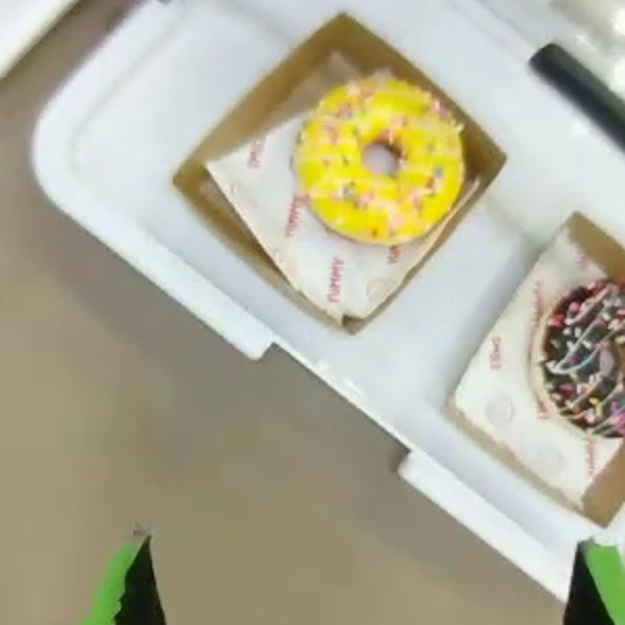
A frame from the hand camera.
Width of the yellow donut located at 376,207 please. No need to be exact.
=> 92 mm
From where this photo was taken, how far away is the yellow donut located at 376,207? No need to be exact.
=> 395 mm
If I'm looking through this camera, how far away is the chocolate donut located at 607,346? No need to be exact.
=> 419 mm
